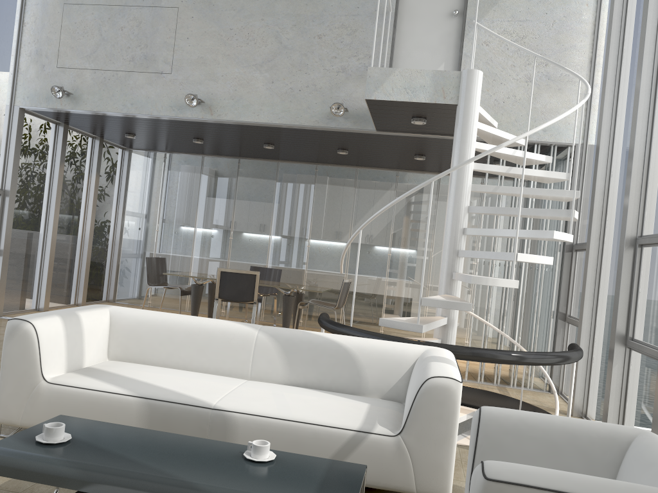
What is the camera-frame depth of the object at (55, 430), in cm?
230.7
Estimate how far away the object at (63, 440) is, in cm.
230.0
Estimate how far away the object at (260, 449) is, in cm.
234.9
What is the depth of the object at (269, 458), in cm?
234.2
